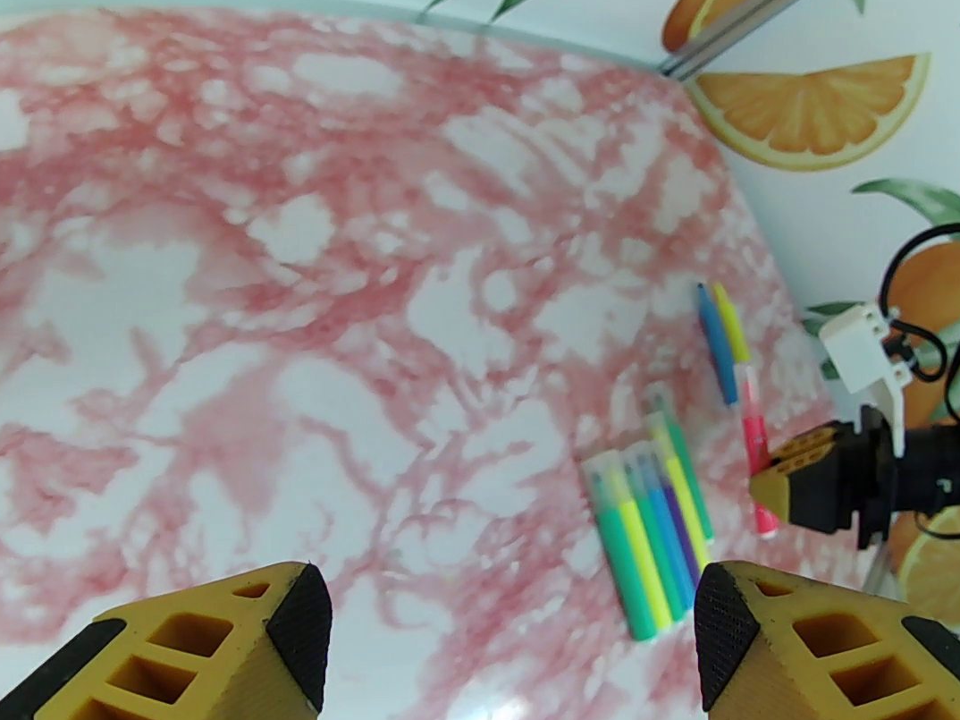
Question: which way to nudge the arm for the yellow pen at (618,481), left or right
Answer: right

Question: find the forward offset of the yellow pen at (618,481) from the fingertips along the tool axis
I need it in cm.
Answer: 21.2

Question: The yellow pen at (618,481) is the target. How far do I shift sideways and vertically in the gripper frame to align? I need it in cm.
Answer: right: 8.4, down: 18.9

